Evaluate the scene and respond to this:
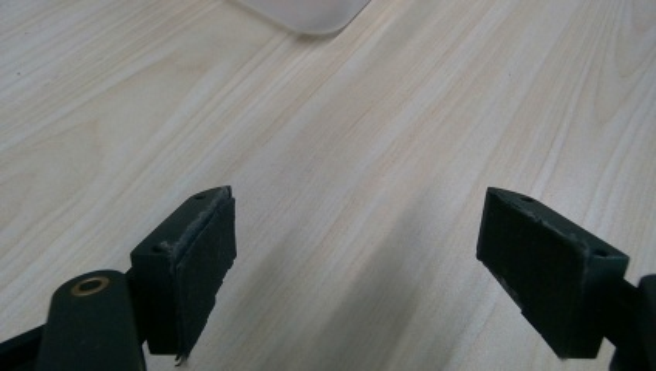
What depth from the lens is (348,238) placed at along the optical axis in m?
0.132

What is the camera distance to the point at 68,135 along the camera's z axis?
14.1 centimetres

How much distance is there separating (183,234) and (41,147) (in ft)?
0.377

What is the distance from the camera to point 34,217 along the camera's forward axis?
126 millimetres

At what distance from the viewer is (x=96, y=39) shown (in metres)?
0.162

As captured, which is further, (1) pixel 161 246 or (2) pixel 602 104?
(2) pixel 602 104

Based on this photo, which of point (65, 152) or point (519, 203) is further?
point (65, 152)

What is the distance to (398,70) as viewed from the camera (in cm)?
16.9

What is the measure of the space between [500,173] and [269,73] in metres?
0.116

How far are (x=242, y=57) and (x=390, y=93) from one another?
0.246 feet

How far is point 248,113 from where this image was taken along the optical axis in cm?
15.2

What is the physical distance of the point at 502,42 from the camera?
183mm

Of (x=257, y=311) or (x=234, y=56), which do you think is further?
(x=234, y=56)

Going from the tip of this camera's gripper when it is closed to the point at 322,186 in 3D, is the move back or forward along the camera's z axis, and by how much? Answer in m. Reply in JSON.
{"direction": "forward", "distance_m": 0.027}

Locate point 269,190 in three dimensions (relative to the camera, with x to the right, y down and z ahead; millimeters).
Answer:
(-24, 2, 137)

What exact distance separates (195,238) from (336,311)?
67 mm

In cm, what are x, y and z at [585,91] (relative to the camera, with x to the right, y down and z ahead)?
(13.3, -4.9, 17.3)

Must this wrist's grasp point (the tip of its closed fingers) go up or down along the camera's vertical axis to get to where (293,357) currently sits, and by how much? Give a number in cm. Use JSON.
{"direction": "down", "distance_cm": 5.1}

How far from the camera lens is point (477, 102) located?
0.539 ft

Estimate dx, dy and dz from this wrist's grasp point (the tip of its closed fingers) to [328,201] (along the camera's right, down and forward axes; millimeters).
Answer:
(-9, -1, 24)

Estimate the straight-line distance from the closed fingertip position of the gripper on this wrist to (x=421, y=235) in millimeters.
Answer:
37

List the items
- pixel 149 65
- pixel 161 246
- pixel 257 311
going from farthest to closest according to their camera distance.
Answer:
pixel 149 65
pixel 257 311
pixel 161 246

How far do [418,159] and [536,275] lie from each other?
8.0 cm

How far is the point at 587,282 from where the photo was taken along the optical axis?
0.207 ft

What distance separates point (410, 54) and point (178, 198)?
13.2 cm

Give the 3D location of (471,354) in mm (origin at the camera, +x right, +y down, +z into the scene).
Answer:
(50, 59, 117)

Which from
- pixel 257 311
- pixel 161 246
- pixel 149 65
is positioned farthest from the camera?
pixel 149 65
